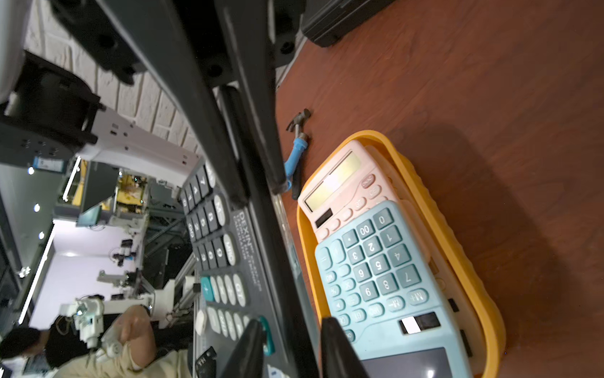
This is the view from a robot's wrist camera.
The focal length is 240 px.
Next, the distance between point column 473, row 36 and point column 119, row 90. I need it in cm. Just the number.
75.4
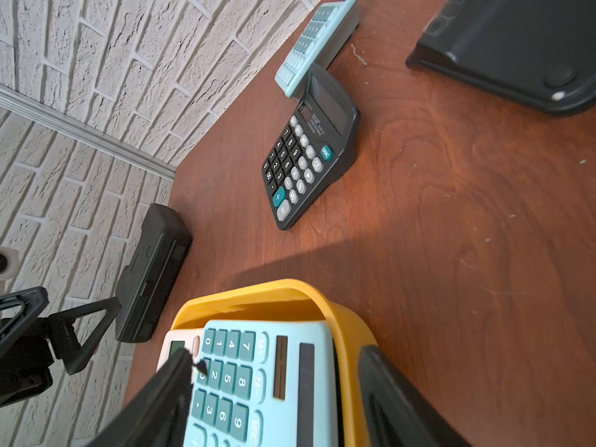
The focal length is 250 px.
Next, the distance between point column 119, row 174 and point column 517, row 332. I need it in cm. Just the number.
87.6
